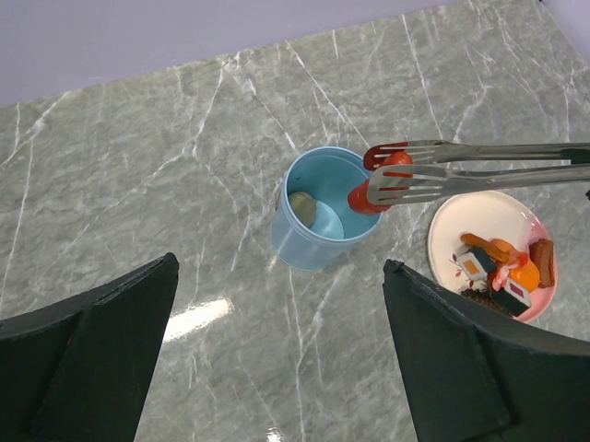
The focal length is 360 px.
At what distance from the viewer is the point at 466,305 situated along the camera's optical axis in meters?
0.095

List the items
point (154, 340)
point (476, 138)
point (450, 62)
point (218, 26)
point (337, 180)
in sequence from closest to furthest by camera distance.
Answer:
1. point (154, 340)
2. point (337, 180)
3. point (218, 26)
4. point (476, 138)
5. point (450, 62)

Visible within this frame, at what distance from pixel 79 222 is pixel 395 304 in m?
0.465

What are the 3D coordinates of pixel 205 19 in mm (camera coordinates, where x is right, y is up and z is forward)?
(-128, 294, 517)

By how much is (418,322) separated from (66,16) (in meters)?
0.534

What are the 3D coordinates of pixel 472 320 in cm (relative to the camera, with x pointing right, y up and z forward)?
(4.1, -2.3, 8.3)

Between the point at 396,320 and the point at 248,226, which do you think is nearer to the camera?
the point at 396,320

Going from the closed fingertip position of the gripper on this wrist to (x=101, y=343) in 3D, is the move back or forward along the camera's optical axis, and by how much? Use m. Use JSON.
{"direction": "back", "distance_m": 0.057}

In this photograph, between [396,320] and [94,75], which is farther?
[94,75]

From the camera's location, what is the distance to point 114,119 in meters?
0.522

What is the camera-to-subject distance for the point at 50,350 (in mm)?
73

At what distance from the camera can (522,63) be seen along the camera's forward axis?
68.6 cm

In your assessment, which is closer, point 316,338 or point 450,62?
point 316,338

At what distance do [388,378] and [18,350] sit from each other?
1.565ft

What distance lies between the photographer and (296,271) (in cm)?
49.5

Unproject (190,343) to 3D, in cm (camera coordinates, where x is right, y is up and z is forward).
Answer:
(-12.8, -15.0, 44.7)

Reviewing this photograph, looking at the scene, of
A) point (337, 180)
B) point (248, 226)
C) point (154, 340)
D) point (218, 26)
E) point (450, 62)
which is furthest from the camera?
point (450, 62)

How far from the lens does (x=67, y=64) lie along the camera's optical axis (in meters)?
0.492

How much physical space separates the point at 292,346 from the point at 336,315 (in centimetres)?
7.1

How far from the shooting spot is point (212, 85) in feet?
1.852

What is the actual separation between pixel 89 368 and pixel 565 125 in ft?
2.683

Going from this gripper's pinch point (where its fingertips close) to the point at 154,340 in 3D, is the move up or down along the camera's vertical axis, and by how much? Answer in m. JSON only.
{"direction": "down", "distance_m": 0.023}

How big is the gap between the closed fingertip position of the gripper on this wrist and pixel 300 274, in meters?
0.350

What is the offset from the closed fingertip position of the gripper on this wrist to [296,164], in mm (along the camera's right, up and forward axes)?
(9, 79, 227)

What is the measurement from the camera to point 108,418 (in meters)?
0.096

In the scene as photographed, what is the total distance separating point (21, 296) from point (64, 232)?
89 millimetres

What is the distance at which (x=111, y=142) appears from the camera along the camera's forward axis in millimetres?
511
